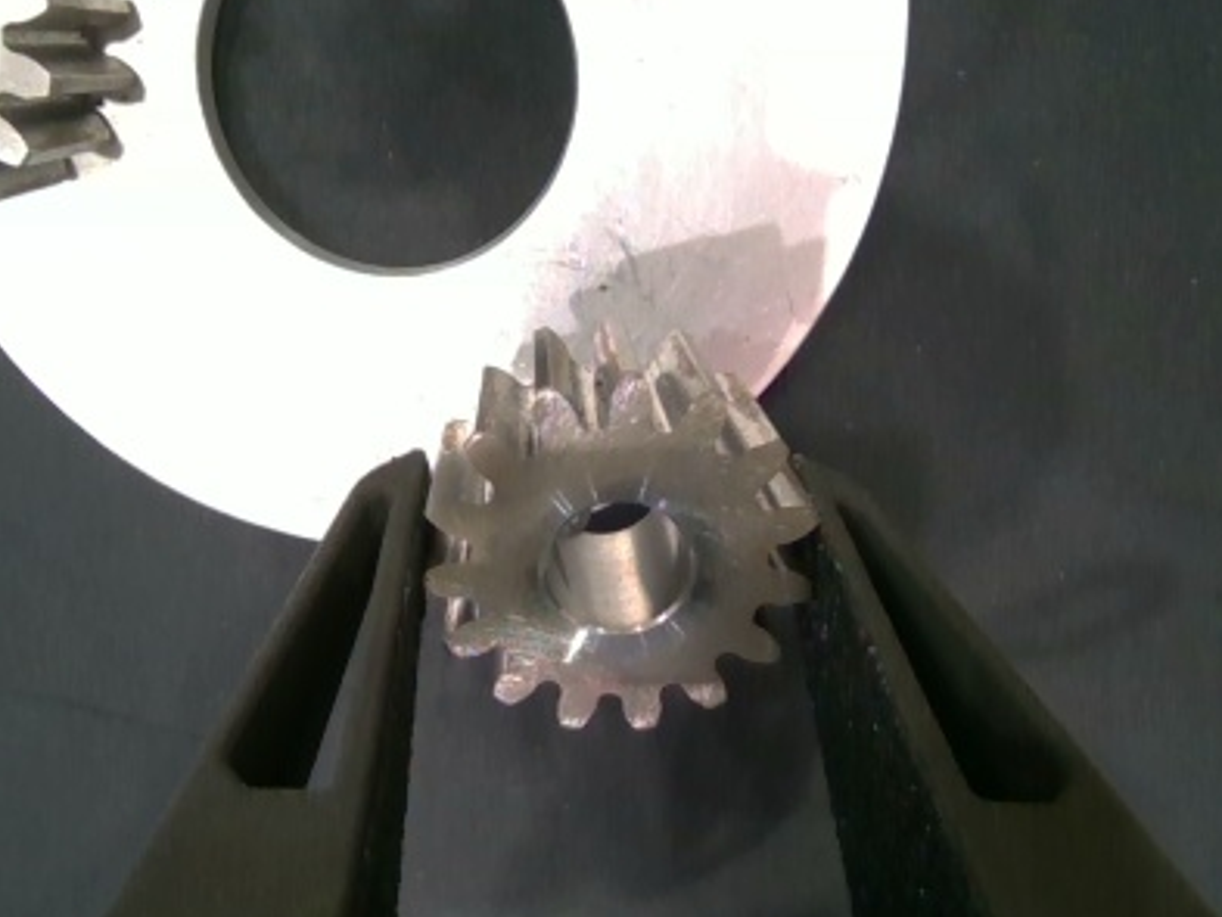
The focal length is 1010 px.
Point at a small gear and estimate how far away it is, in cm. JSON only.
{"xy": [620, 564], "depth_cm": 12.1}
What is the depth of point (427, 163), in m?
0.143
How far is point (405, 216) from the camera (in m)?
0.146
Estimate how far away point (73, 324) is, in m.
0.148
